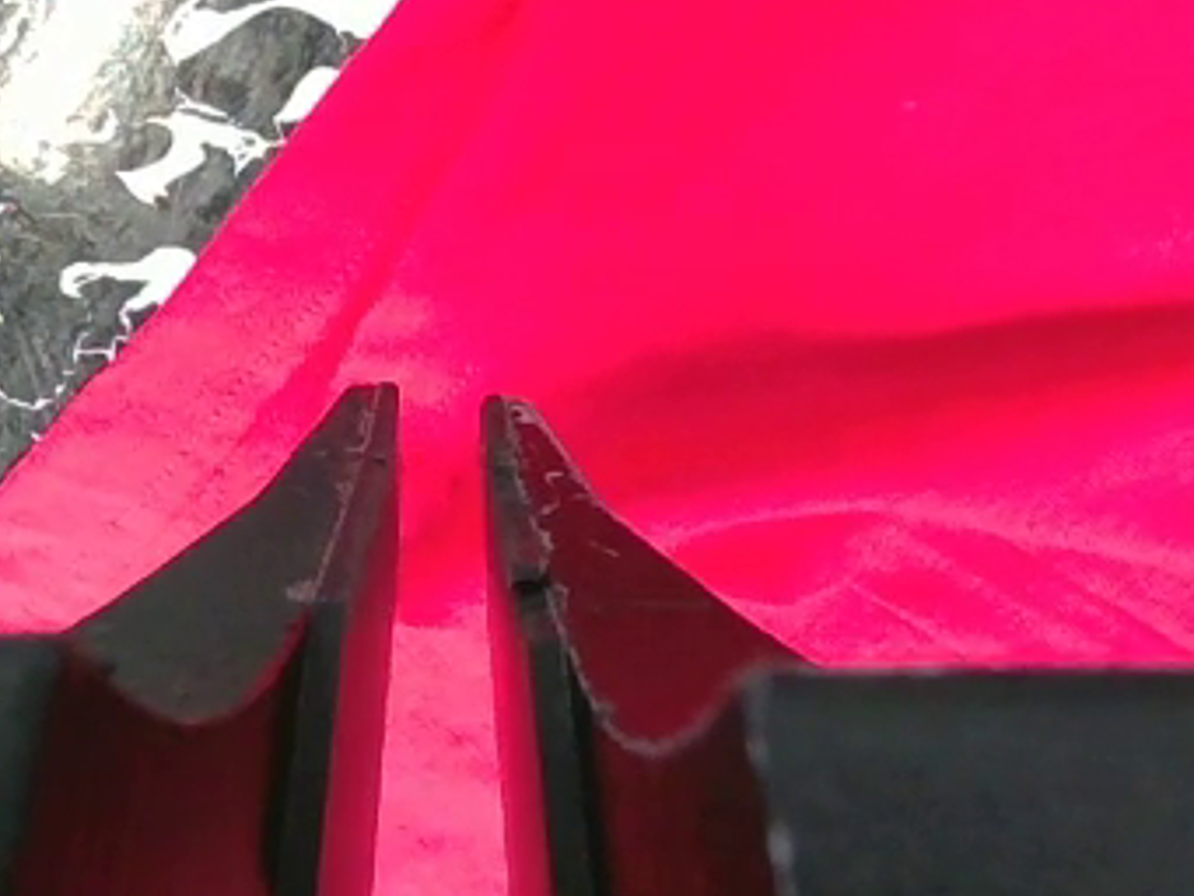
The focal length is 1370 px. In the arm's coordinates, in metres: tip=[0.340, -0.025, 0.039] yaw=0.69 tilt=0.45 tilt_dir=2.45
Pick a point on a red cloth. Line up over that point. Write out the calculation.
Red cloth: pixel (978, 103)
Where the gripper would land: (458, 333)
Offset right in the image ≈ 0.057 m
Offset up in the image ≈ 0.033 m
Image right, in the arm's axes = (cos(yaw), sin(yaw)) = (cos(0.69), sin(0.69)) = (0.771, 0.637)
Image up, in the arm's axes = (-sin(yaw), cos(yaw)) = (-0.637, 0.771)
Move = offset right × image right + offset up × image up = 0.057 × (0.771, 0.637) + 0.033 × (-0.637, 0.771) = (0.023, 0.062) m
Target = tip + move = (0.340, -0.025) + (0.023, 0.062) = (0.363, 0.037) m
Length of the move = √(0.023² + 0.062²) = 0.066 m
Already lined up (within 0.02 m)? 0.066 ≥ 0.02, so no
